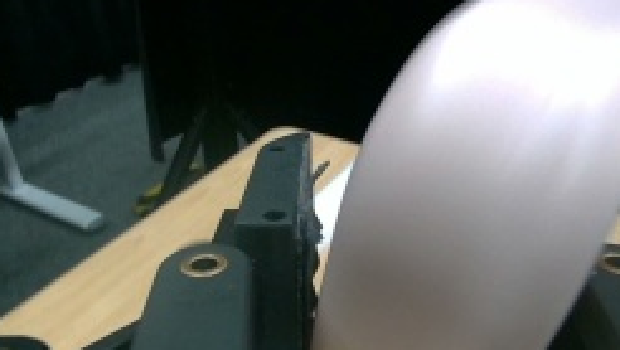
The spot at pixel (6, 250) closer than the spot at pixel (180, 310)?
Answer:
no
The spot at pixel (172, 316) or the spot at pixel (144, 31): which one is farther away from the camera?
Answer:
the spot at pixel (144, 31)
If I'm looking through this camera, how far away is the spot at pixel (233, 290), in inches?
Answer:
approx. 2.9 in
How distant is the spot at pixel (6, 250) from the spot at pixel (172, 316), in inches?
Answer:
approx. 66.1 in
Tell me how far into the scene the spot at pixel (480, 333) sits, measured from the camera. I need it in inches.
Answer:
approx. 2.7 in
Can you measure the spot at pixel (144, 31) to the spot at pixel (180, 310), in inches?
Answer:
approx. 55.0 in
